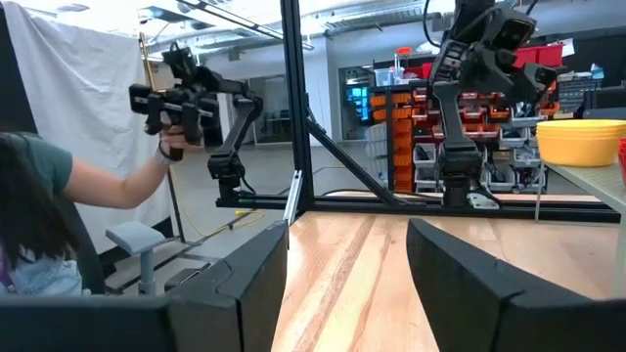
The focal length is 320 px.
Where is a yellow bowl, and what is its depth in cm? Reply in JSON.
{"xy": [590, 152], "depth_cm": 47.5}
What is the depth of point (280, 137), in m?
5.081
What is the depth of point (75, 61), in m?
1.867
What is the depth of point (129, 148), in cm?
226.2
